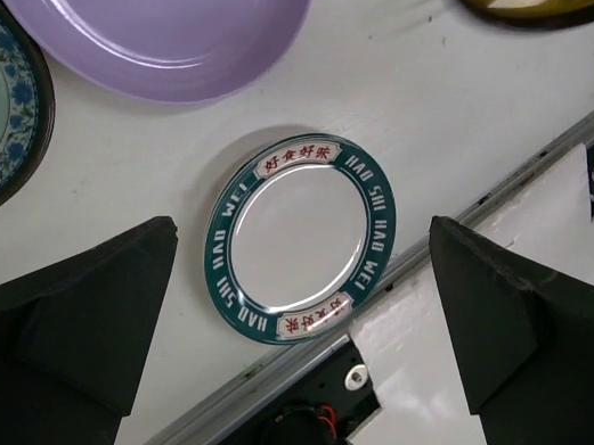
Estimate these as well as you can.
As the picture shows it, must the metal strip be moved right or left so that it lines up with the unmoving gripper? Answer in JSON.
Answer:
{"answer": "right"}
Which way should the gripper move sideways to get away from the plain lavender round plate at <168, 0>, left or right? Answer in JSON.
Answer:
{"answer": "right"}
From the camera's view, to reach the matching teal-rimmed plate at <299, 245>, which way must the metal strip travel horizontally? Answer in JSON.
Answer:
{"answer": "right"}
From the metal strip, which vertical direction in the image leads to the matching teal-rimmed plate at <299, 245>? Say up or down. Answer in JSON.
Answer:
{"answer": "up"}
